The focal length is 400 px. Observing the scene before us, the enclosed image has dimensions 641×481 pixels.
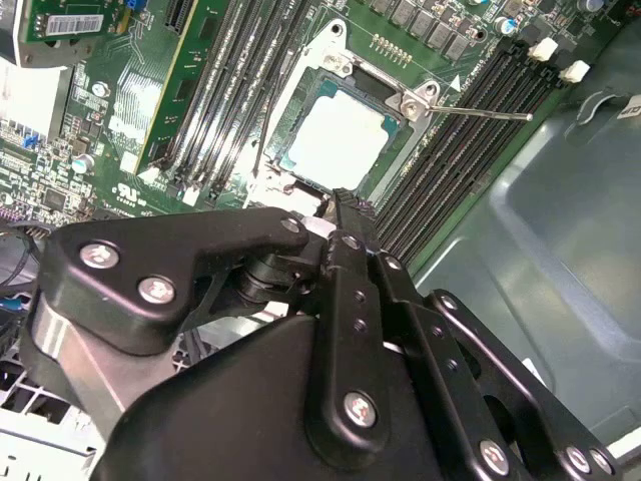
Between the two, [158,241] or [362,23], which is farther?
[362,23]

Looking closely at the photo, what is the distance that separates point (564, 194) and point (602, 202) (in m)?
0.021

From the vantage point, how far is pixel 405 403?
78 mm

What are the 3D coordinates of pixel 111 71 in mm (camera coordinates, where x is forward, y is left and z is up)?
(199, 105, 85)

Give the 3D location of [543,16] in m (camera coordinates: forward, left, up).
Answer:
(0.185, -0.106, 0.105)

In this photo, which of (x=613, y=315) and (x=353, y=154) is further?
(x=353, y=154)

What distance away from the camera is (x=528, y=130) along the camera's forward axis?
0.212 metres

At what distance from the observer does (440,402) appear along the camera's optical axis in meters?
0.074

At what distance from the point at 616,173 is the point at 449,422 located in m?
0.149

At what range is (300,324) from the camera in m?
0.083

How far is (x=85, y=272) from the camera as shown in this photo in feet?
0.208

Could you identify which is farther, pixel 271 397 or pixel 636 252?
pixel 636 252

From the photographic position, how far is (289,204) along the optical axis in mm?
232

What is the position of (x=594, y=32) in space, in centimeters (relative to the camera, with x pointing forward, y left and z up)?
(18.9, -13.2, 9.9)

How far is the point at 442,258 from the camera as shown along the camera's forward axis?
24.7 centimetres

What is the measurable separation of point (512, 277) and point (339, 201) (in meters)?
0.096

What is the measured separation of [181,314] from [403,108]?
0.169m

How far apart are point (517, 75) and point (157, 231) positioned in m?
0.192

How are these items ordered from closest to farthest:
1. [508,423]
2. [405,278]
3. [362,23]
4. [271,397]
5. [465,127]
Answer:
[271,397]
[508,423]
[405,278]
[362,23]
[465,127]

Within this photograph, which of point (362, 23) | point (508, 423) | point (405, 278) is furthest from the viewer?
point (362, 23)

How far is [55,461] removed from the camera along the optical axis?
0.237 m

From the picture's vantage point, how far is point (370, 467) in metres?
0.061

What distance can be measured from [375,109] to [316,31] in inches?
1.84
